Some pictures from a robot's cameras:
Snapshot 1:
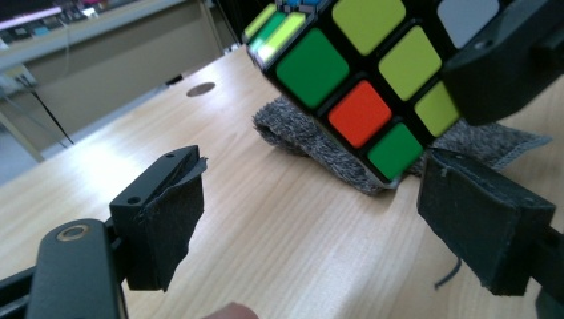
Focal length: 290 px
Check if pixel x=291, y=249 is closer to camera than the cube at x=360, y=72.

No

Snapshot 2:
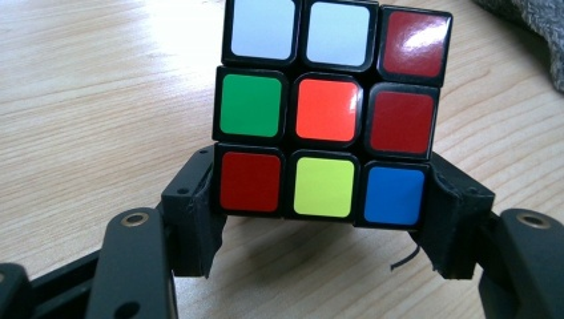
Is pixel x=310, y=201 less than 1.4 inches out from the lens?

No

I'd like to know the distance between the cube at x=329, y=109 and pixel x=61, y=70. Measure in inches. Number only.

6.4

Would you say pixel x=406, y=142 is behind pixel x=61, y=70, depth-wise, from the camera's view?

No

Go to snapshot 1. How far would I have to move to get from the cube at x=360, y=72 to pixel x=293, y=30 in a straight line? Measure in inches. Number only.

0.9

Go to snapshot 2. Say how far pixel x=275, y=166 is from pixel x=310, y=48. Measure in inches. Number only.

1.2

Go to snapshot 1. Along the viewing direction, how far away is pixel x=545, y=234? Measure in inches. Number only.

2.5

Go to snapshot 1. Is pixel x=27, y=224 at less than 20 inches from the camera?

Yes

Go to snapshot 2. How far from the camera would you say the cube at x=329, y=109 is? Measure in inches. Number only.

2.9

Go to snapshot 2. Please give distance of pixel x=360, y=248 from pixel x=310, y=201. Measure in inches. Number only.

2.0

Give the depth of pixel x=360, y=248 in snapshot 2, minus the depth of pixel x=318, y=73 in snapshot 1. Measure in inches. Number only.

1.1

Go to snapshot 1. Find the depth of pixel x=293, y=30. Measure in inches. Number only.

3.4

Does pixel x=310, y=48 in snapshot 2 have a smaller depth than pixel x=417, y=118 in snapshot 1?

Yes

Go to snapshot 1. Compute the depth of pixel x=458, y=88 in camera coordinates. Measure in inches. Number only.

3.2

